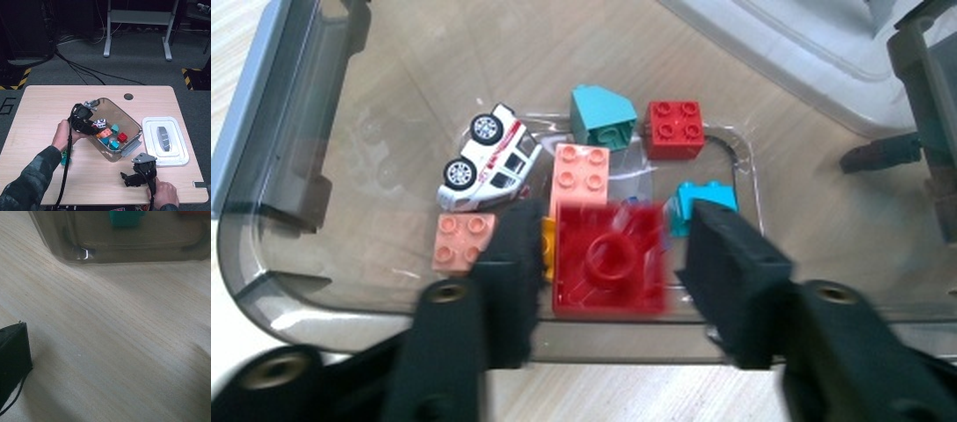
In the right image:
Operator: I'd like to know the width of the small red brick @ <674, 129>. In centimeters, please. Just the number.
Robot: 3.5
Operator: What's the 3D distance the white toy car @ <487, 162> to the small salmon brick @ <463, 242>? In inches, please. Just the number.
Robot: 1.7
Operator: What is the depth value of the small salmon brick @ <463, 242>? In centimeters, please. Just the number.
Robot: 20.4
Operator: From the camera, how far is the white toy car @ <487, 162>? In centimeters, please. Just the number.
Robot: 20.1
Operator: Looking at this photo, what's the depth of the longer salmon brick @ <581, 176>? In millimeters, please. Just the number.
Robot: 219
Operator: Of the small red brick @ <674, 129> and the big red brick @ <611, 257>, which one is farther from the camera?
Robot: small red brick
